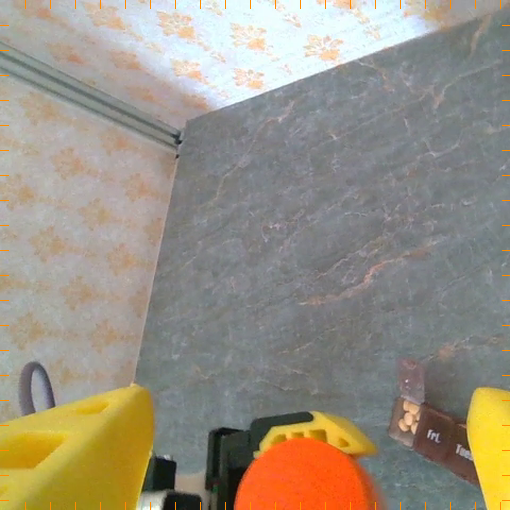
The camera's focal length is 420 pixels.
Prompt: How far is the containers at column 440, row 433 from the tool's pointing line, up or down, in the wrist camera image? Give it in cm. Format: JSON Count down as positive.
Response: {"down_cm": 21.4}

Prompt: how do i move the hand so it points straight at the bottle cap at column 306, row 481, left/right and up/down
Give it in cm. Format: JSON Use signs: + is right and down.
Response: {"right_cm": -0.2, "down_cm": 7.1}

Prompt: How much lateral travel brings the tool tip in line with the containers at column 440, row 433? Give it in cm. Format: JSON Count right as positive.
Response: {"right_cm": 10.8}

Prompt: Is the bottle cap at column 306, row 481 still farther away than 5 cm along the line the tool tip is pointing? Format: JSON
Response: {"estimate": false}

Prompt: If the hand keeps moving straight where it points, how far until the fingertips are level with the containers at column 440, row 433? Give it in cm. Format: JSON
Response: {"estimate_cm": 17.3}

